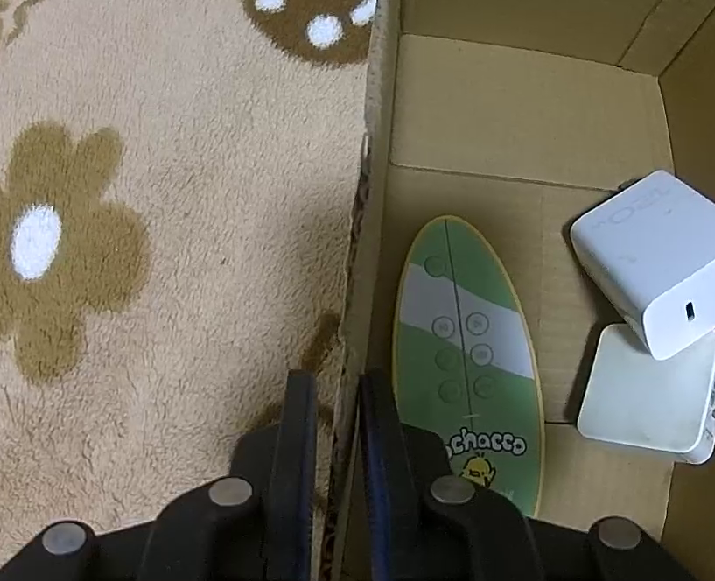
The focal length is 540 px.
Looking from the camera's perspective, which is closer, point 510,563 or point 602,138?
point 510,563

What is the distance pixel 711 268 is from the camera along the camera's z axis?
14.3 centimetres

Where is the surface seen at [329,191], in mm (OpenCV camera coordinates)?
(-11, -40, 216)

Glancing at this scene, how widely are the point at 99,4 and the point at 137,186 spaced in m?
0.129

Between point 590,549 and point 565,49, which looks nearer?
point 590,549

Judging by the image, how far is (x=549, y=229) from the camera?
211mm

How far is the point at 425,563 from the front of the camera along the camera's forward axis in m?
0.071

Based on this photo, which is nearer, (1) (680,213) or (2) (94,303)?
(1) (680,213)

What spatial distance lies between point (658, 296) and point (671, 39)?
0.428ft

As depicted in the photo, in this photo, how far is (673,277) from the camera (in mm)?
149

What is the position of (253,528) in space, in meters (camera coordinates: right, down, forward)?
(-0.016, 0.037, 0.078)

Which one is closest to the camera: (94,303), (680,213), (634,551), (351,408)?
(634,551)

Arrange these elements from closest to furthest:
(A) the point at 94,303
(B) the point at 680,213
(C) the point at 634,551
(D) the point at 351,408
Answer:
1. (C) the point at 634,551
2. (D) the point at 351,408
3. (B) the point at 680,213
4. (A) the point at 94,303

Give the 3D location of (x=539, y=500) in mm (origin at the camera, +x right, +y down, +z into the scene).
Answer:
(69, 80, 187)

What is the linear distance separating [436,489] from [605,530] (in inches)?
1.10

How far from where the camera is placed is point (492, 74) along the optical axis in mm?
224

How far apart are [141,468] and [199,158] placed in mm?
133

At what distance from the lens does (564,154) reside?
0.711ft

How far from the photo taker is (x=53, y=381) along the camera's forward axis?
0.203 m

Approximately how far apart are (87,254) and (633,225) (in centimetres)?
22.3

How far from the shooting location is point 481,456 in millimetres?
189

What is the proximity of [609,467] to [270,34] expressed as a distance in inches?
9.59

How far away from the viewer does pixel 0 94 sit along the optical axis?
242 millimetres
